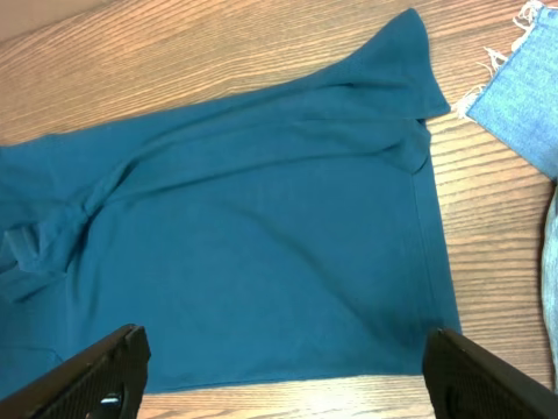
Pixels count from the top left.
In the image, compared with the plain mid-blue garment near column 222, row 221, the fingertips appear lower.
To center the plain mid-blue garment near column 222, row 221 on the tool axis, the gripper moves 7.6 centimeters to the left and 13.0 centimeters down.
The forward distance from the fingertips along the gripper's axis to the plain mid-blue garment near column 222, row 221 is 32.8 centimeters.
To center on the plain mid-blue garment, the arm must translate left.
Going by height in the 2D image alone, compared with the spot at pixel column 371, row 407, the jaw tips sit higher.
